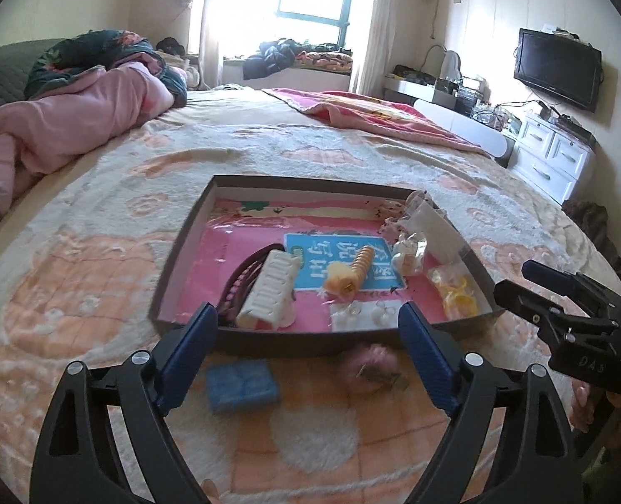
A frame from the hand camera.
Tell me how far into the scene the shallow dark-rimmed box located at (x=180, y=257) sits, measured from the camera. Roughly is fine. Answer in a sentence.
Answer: The camera is separated from the shallow dark-rimmed box located at (x=180, y=257) by 21 cm.
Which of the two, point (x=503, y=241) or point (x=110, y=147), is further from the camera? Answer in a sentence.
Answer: Of point (x=503, y=241) and point (x=110, y=147), the camera is farther from point (x=110, y=147).
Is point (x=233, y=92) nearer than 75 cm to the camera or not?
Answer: nope
